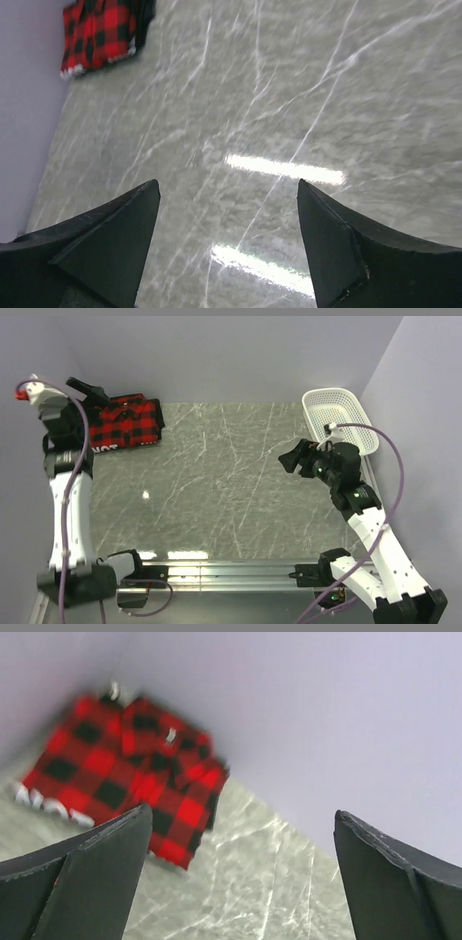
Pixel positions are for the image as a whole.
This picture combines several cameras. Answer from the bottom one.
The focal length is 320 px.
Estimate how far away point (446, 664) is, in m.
0.423
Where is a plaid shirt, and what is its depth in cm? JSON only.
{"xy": [126, 763], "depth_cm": 49.2}
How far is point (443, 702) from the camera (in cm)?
45.7
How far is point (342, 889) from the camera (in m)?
0.744
